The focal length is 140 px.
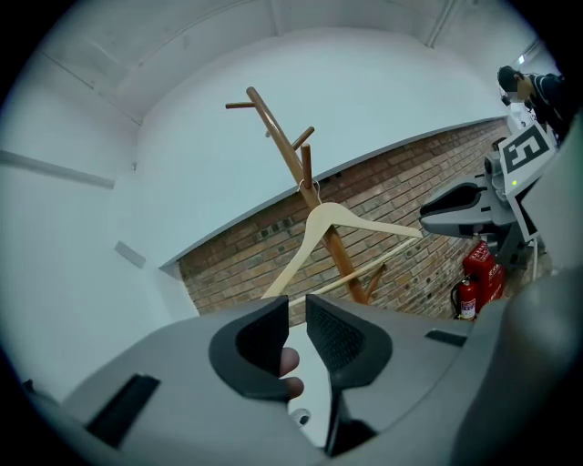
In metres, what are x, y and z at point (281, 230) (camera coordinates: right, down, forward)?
(-0.060, -0.005, 0.732)

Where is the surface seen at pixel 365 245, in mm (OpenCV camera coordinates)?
(381, 72, 672)

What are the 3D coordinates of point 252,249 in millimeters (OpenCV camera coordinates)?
(-228, 103, 752)

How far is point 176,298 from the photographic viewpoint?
708 millimetres

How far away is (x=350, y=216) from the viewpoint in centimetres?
27.5

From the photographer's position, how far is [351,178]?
27.03 inches

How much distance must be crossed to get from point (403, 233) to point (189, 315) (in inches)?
48.08

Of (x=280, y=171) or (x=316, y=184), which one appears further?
(x=316, y=184)

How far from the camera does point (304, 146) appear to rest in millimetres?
215

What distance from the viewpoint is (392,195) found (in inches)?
25.78

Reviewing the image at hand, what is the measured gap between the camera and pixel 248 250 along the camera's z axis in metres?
0.756

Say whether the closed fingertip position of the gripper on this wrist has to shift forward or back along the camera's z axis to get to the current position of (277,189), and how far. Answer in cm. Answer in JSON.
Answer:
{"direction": "forward", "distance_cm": 47.7}

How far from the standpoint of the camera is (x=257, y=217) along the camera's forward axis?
75.0 centimetres

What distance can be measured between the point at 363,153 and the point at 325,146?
18.0cm

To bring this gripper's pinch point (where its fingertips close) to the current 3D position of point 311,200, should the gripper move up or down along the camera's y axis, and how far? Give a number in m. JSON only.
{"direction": "up", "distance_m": 0.120}

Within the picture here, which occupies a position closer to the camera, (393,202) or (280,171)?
(280,171)

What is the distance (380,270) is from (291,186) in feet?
1.534

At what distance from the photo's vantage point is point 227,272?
30.42 inches

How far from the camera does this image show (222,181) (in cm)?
61.3

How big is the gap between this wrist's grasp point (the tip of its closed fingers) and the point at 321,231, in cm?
15.8

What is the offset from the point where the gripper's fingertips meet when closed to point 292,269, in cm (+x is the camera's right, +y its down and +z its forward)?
(-0.9, 1.4, 12.6)

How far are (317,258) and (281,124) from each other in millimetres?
706

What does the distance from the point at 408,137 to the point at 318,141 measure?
49.9cm

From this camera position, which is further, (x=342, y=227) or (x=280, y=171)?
(x=342, y=227)

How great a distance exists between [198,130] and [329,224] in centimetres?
96.1
